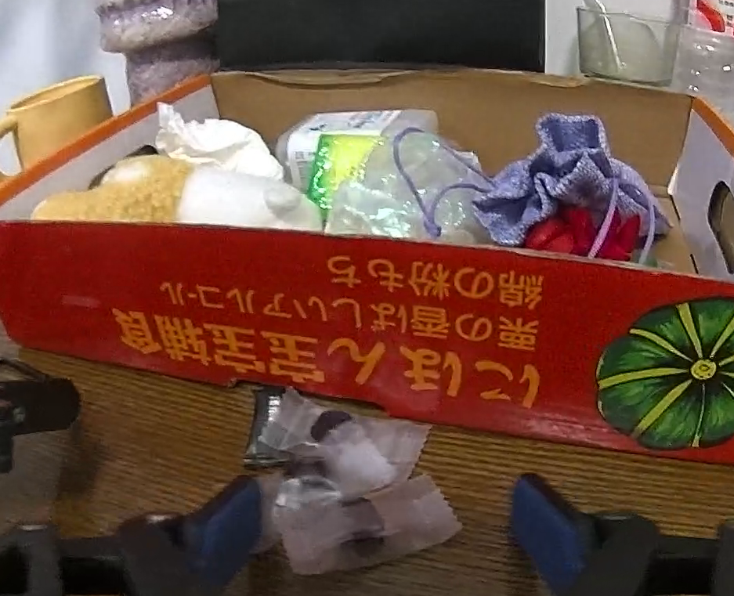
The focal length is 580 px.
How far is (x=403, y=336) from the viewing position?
0.552 ft

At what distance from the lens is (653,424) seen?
0.16 m

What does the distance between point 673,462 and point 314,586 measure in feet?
0.39

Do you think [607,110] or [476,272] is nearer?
[476,272]

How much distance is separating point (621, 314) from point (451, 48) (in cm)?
30.7

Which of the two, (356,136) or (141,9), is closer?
(356,136)

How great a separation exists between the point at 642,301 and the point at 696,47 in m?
0.36

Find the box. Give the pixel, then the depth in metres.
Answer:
(387, 333), 0.170 metres

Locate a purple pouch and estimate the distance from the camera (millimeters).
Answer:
(567, 175), 191 millimeters

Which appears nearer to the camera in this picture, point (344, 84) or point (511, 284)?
point (511, 284)

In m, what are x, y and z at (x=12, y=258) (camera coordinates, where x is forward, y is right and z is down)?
(0.206, -0.145, -0.019)

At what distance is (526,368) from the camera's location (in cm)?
16.2

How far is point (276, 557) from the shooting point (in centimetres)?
15.2

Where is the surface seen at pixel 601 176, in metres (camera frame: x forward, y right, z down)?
(0.195, 0.084, -0.045)

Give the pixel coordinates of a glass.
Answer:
(622, 44)

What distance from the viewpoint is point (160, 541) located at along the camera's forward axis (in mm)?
81

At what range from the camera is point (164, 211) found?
0.814 ft

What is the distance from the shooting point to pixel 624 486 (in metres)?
0.16

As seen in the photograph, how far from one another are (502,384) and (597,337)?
0.03 meters

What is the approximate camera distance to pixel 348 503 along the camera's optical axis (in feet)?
0.53

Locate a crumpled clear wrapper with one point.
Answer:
(355, 489)
